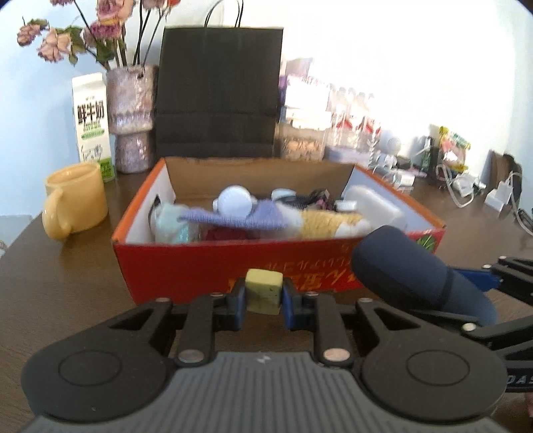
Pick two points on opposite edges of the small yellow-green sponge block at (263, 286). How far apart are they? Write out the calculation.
True size ≈ 2.5 cm
Edges: (261, 314), (265, 269)
Size in pixels = sqrt((265 - 261)^2 + (314 - 269)^2) = 45 px
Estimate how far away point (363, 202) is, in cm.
29.4
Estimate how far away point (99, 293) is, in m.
0.20
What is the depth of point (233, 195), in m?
0.29
